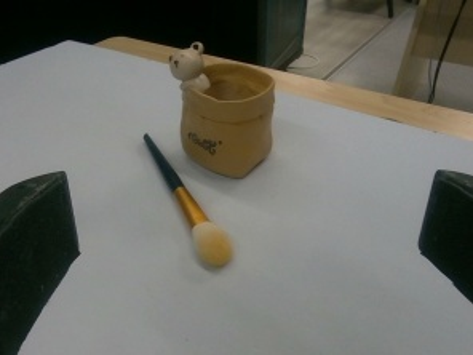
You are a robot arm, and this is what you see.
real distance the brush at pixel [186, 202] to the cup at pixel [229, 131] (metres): 0.066
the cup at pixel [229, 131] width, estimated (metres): 0.078
